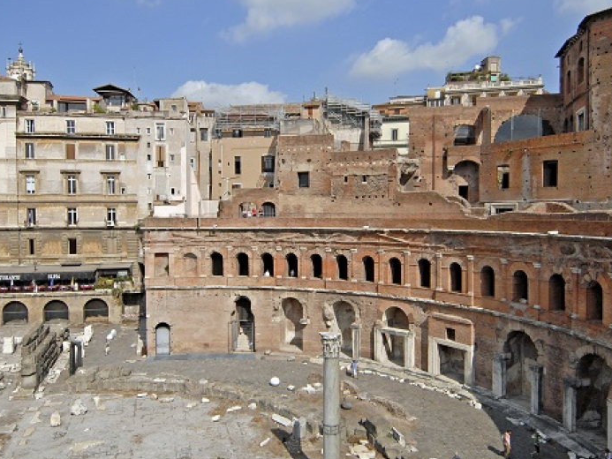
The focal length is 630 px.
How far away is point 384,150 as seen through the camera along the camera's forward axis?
35114 millimetres

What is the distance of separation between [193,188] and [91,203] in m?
7.34

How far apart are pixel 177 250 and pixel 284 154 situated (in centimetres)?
895

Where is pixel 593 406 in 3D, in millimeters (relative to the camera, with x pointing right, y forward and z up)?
(10337, 22226, -6350)

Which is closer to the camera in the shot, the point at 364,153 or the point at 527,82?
the point at 364,153

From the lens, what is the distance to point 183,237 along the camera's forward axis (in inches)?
1375

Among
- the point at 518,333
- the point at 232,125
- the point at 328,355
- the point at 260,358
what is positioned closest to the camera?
the point at 328,355

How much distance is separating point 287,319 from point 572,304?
55.1 feet

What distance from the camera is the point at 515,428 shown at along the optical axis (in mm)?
22542

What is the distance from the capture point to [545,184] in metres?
32.3

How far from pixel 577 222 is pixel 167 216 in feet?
77.3

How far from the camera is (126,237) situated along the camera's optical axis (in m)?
46.0

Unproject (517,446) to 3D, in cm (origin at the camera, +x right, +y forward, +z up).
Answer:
(715, 2104, -733)

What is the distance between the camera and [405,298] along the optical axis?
2998 cm

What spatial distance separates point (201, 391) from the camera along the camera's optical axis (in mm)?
26422

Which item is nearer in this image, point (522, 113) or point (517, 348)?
point (517, 348)

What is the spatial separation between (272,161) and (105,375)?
23.1m

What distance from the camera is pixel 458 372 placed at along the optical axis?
29.0m

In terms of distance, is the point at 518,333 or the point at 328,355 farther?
the point at 518,333

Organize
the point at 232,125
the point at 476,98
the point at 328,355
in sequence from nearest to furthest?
the point at 328,355, the point at 476,98, the point at 232,125

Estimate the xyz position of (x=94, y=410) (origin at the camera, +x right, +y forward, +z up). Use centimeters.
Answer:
(-826, 2474, -708)

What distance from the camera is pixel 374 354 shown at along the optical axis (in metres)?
31.3

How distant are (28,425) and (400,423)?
13534 millimetres
